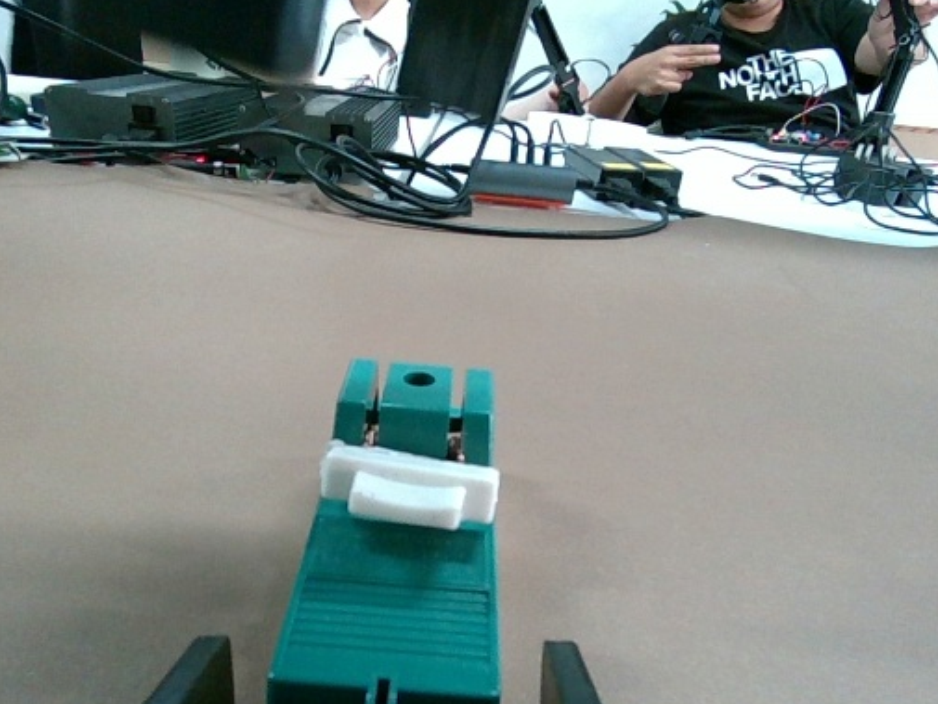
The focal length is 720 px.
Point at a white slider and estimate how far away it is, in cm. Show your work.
Location: (394, 487)
Edges: (322, 474), (496, 502)
Apparent span = sqrt((496 - 322)**2 + (502 - 474)**2) = 176 px
Actual span ~ 3.7 cm
Depth = focal length * actual span / apparent span = 720 * 3.7 / 176 = 15.1 cm
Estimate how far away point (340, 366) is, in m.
0.307
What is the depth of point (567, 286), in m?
0.423
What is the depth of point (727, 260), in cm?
50.3
